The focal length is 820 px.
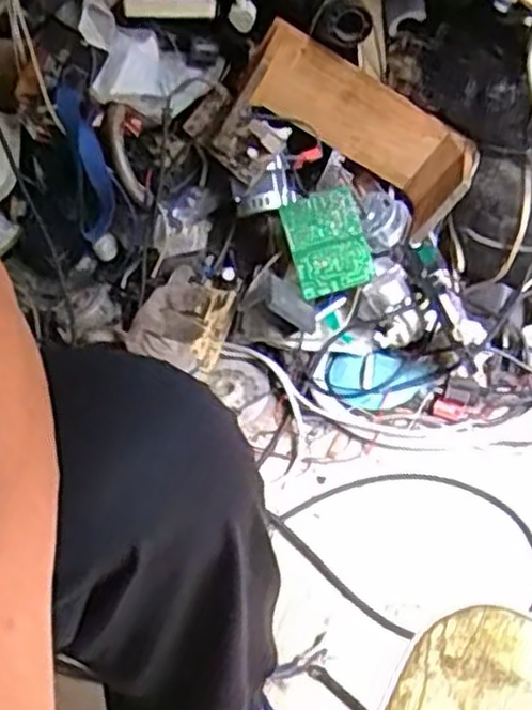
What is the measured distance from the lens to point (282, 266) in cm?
105.3

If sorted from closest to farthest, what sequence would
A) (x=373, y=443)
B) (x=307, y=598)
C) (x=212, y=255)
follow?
(x=307, y=598)
(x=373, y=443)
(x=212, y=255)

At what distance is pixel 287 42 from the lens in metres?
0.99

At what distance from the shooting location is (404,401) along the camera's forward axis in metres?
1.02

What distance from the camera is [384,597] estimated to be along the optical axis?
0.86m

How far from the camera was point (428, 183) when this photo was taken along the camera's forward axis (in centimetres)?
104.4

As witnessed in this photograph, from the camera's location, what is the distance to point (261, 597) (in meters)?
0.49

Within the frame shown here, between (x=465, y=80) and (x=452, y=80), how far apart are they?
2.0 centimetres

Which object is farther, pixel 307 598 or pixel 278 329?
pixel 278 329

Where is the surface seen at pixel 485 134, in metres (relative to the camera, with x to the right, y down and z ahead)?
(0.278, -0.279, 1.028)

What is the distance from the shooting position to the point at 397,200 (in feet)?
3.56

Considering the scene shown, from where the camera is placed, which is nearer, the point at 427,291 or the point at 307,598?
the point at 307,598

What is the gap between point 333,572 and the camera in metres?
0.89

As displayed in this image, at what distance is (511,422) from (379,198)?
334mm

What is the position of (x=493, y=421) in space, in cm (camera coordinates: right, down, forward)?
(28.2, 8.3, 100.9)

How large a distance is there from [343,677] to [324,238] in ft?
1.67

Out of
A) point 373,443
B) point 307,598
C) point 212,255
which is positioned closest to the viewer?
point 307,598

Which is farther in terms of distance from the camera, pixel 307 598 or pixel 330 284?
pixel 330 284

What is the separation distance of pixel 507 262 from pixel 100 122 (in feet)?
1.77

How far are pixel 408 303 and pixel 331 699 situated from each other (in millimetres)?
475

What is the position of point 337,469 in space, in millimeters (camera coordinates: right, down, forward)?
(86, 138, 986)

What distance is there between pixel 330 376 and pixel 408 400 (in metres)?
0.11

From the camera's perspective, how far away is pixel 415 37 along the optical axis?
3.412 feet
